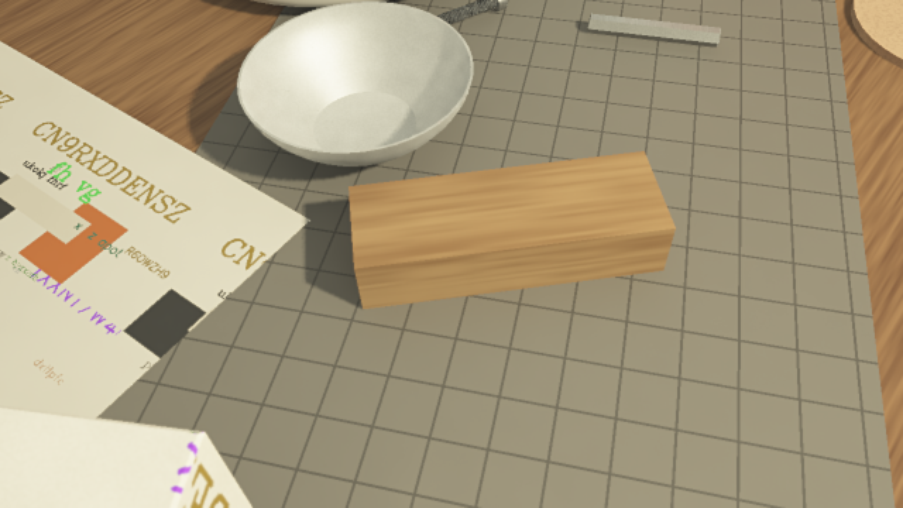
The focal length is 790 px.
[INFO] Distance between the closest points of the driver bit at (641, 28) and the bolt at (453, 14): 4 centimetres
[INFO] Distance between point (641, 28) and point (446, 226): 15 centimetres
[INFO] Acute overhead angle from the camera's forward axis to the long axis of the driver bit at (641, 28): 74 deg
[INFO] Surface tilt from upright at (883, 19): 90 deg
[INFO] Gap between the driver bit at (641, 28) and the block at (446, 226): 9 centimetres
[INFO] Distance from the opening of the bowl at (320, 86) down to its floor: 3 centimetres
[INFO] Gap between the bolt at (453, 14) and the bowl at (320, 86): 3 centimetres
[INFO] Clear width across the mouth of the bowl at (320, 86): 9 centimetres
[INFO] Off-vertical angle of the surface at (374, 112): 90 deg
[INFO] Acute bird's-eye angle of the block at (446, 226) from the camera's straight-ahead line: 85 deg
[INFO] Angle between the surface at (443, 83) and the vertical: 43 deg
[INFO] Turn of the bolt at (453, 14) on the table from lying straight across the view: 29 deg
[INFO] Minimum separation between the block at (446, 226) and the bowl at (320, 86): 1 centimetre
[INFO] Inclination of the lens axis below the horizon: 51 deg
